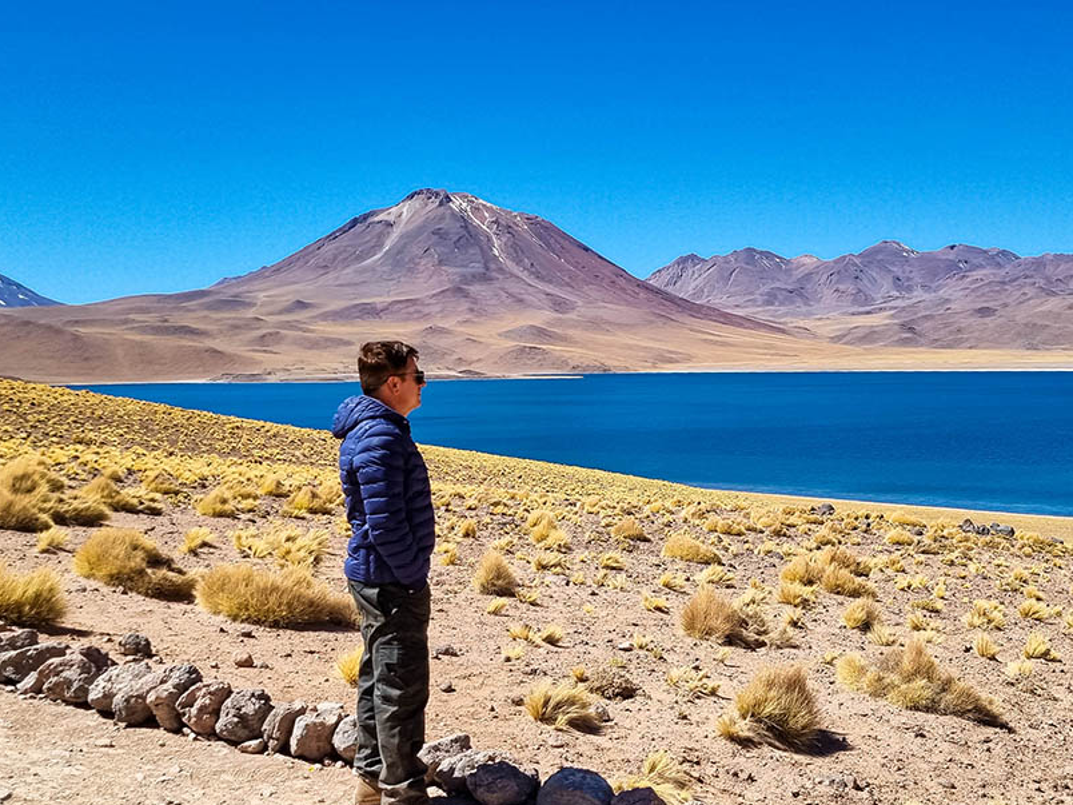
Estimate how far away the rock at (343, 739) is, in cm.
461.7
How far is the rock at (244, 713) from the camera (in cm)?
484.0
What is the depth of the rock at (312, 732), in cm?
468.0
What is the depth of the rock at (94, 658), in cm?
552.3
